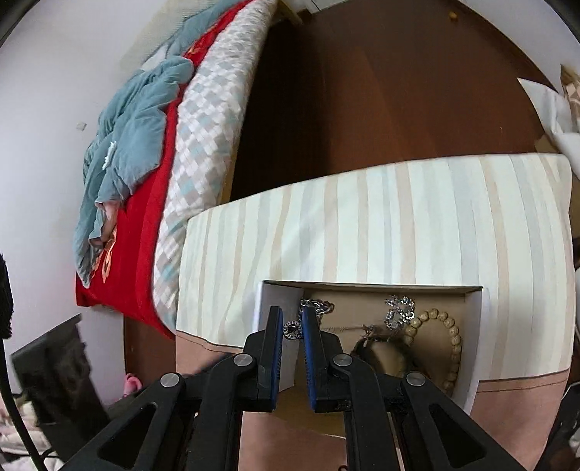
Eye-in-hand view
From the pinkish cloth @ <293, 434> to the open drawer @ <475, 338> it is 23.1 centimetres.
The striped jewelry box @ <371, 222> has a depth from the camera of 23.5 centimetres.
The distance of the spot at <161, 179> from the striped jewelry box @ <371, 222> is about 46.4 centimetres.
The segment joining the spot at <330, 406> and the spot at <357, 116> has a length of 96.4 centimetres.
